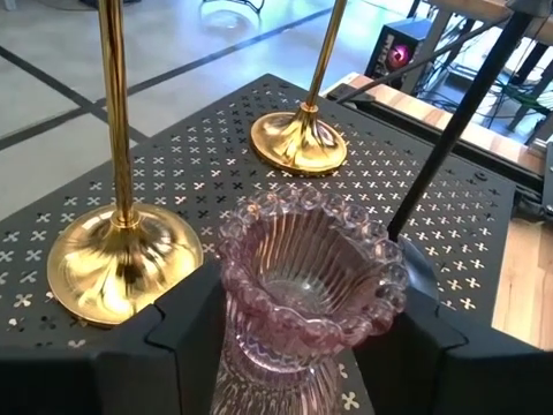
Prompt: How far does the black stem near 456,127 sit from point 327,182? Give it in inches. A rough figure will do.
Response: Best guess: 5 in.

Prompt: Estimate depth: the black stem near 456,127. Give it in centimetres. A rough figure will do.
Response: Maybe 13 cm.

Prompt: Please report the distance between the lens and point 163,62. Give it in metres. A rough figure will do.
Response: The camera is 2.47 m from point 163,62.

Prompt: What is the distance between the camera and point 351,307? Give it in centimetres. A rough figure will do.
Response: Around 8 cm.

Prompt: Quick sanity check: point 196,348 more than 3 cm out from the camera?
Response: Yes.

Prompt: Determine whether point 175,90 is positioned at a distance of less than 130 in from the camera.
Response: Yes.

